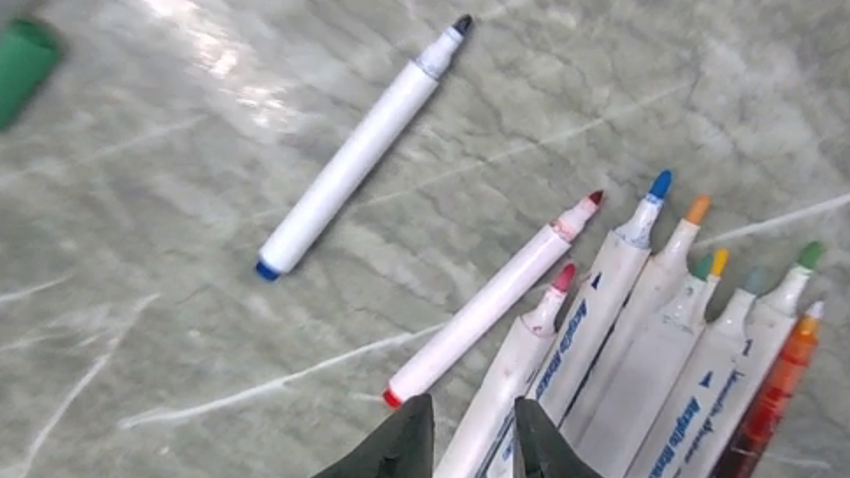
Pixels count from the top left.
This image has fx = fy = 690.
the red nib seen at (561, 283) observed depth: 18.9 cm
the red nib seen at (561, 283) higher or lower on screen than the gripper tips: Higher
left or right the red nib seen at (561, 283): Right
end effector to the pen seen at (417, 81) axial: 7.8 cm
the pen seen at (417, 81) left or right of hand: Left
